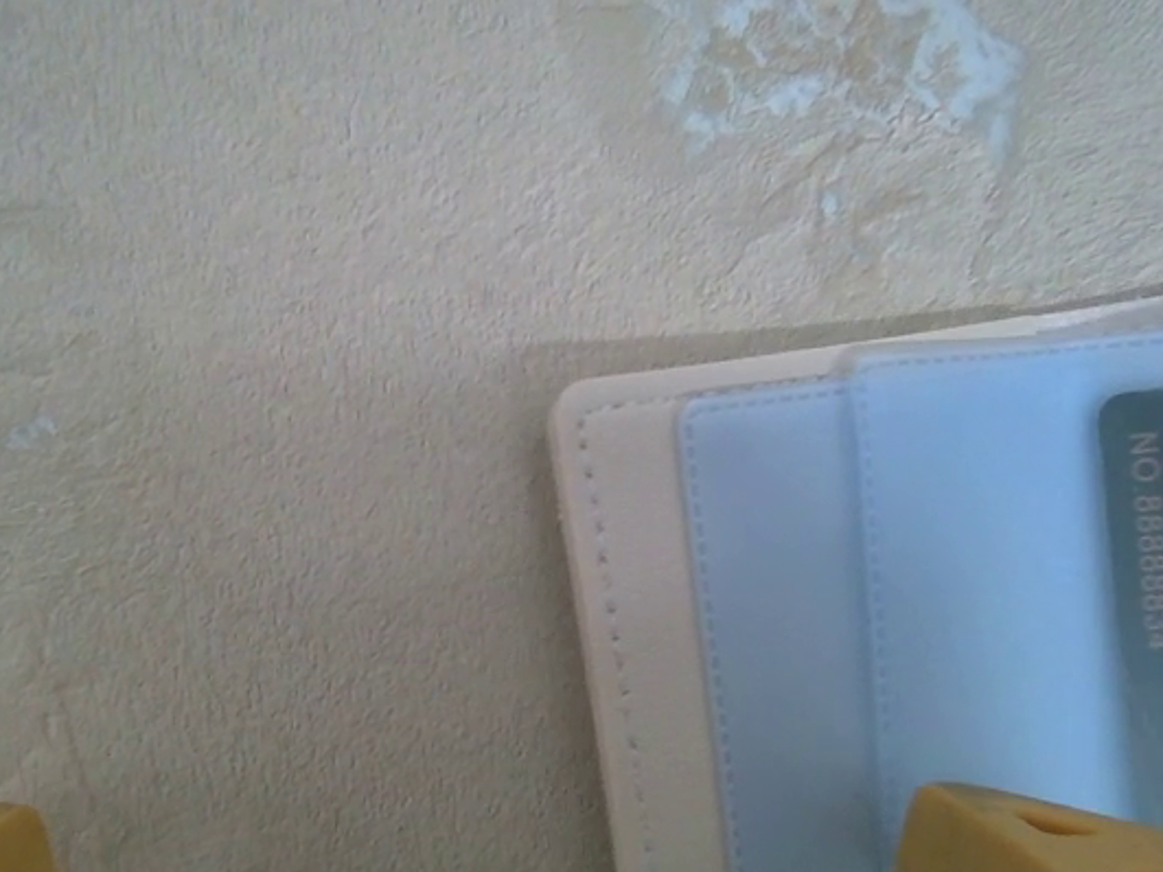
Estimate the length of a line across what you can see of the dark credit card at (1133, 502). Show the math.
True span: about 3.4 cm
Edge pixels: (1133, 393), (1133, 693)
Span in the image = 693 - 393 = 300 px
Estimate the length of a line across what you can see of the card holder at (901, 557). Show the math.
True span: about 4.7 cm
Edge pixels: (712, 707), (1119, 688)
Span in the image = sqrt((1119 - 712)^2 + (707 - 688)^2) = 407 px
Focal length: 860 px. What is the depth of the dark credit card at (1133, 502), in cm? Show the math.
Distance = focal length * true span / span in the image = 860 * 3.4 / 300 = 9.7 cm
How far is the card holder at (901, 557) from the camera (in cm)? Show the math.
Distance = focal length * true span / span in the image = 860 * 4.7 / 407 = 9.9 cm
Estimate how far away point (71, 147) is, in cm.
9.7
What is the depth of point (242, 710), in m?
0.100
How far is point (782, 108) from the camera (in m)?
0.099
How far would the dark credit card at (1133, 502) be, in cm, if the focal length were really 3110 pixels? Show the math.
Distance = focal length * true span / span in the image = 3110 * 3.4 / 300 = 35.2 cm
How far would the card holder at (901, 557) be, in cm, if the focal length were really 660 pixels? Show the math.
Distance = focal length * true span / span in the image = 660 * 4.7 / 407 = 7.6 cm
